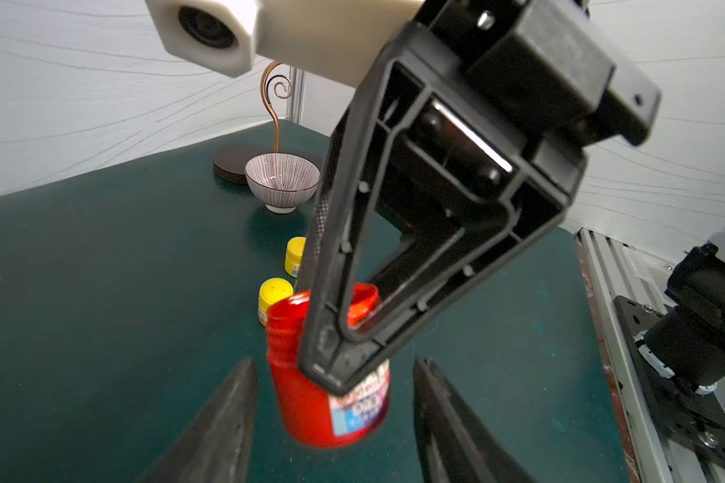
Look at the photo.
Distance from the claw tips to the red paint jar at 317,402 is estimated at 1.3 cm.
